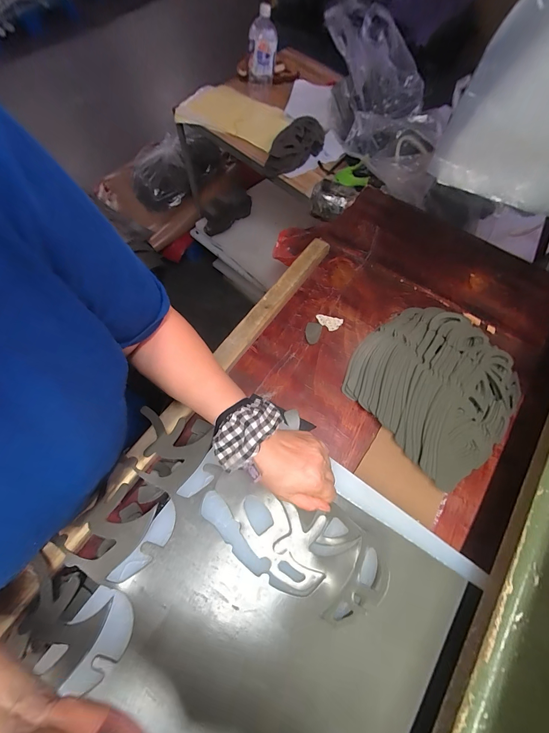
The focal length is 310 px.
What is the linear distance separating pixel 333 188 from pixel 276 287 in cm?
30.7

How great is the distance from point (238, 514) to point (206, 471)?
0.210 feet

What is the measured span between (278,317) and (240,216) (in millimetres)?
1036

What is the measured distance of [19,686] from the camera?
0.754 feet

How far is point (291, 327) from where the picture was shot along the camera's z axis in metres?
0.518

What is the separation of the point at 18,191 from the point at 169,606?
0.391 metres

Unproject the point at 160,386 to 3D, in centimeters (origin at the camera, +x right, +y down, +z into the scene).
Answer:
(-13.4, 2.4, 35.8)

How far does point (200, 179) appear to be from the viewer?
4.509 feet

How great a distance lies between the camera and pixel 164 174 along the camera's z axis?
134.7cm

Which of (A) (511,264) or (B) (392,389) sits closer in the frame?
(B) (392,389)

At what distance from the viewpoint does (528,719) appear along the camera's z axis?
9.27 inches

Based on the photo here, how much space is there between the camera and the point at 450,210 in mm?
738

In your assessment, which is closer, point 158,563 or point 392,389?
point 158,563

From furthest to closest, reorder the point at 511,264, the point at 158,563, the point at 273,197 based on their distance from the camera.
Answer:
1. the point at 273,197
2. the point at 511,264
3. the point at 158,563

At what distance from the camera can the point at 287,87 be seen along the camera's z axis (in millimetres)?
1049

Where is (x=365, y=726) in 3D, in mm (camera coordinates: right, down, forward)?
(87, 344, 289)

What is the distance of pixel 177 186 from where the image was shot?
1.358m

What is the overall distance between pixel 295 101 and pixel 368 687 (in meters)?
1.415

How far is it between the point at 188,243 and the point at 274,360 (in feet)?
3.812

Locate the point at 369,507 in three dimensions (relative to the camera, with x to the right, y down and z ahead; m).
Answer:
(0.116, 0.172, 0.375)

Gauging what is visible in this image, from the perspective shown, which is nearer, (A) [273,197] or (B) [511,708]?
(B) [511,708]

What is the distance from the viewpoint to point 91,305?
0.749 ft

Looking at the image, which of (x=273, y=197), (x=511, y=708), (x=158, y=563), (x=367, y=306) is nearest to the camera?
(x=511, y=708)
